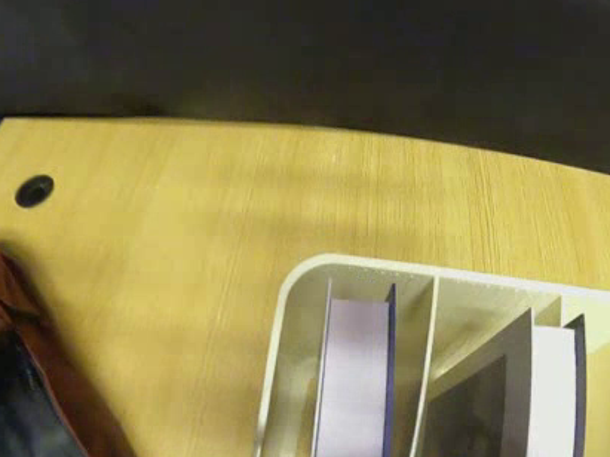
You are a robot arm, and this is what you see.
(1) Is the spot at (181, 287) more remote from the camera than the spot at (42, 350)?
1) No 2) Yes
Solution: 2) Yes
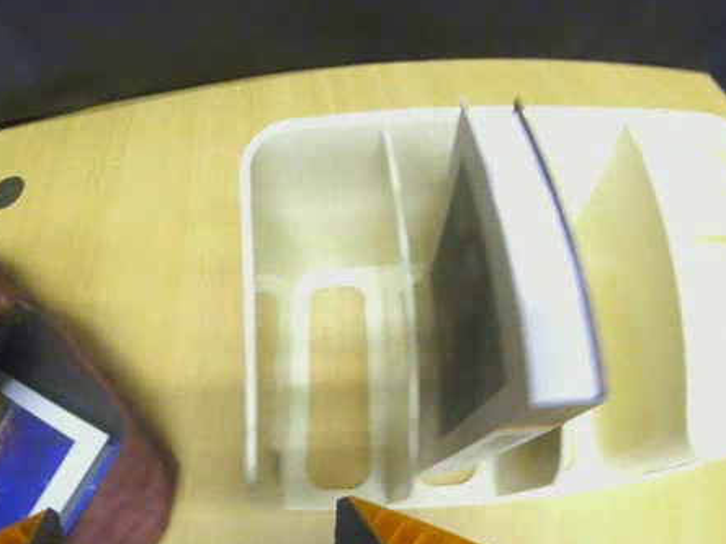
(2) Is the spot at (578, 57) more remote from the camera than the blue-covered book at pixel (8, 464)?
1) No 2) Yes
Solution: 2) Yes
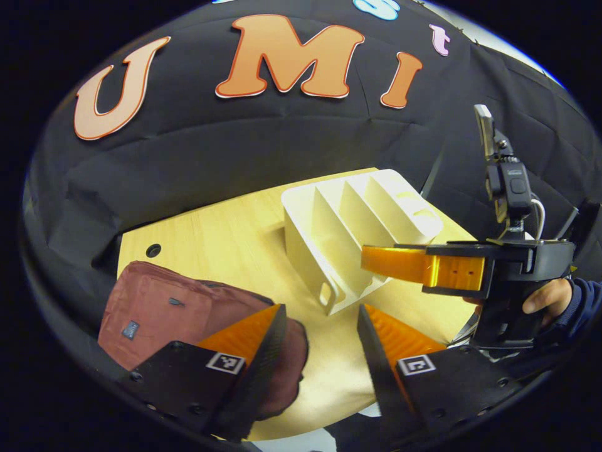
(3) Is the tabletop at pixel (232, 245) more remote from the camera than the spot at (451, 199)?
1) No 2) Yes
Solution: 1) No
